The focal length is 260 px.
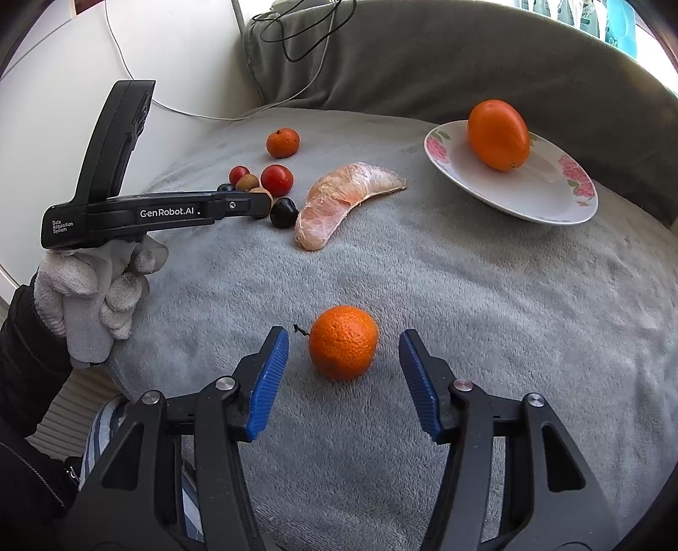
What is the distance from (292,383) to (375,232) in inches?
4.73

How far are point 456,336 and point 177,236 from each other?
26.3 cm

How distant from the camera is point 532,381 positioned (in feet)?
0.344

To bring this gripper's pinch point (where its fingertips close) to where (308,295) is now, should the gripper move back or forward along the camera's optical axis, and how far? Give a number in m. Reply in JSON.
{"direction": "forward", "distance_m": 0.036}

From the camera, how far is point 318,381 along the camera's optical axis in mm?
129

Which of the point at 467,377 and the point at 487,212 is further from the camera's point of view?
the point at 487,212

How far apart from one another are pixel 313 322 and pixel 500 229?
156 millimetres

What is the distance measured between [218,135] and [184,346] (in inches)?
16.07

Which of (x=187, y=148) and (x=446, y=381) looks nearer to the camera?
(x=446, y=381)

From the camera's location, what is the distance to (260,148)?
0.322 metres

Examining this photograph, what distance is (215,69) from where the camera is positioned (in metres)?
0.356

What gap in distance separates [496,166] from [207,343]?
0.285 metres

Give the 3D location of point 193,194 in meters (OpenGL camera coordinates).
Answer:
(-0.089, 0.044, -0.136)

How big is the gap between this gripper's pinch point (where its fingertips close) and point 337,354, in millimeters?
19

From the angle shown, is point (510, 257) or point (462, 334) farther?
point (510, 257)

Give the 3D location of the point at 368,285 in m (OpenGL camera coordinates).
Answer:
(0.017, -0.011, -0.161)

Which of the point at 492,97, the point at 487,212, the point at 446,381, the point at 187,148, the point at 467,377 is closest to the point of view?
the point at 446,381

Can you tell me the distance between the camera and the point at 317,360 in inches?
4.55

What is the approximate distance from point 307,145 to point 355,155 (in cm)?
7.6

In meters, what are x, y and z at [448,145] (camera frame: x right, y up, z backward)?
(0.110, 0.125, -0.228)

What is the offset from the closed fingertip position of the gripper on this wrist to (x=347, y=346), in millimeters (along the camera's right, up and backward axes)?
(2, 2, 19)

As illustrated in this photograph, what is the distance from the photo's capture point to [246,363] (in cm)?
8.5

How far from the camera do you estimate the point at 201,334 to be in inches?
6.14

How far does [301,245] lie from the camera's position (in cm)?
19.1

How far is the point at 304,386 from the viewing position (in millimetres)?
128

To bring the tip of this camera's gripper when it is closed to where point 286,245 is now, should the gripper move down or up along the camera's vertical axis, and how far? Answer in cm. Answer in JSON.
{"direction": "up", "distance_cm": 5.3}

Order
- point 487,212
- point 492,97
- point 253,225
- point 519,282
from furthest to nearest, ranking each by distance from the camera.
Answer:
1. point 492,97
2. point 253,225
3. point 487,212
4. point 519,282
